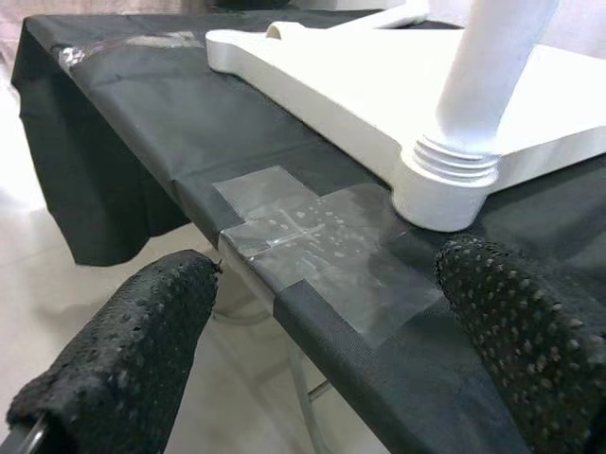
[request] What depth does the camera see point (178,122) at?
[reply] 0.318 metres.
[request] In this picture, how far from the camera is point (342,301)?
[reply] 0.179 metres.
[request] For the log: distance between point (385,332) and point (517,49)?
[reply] 0.141 metres.
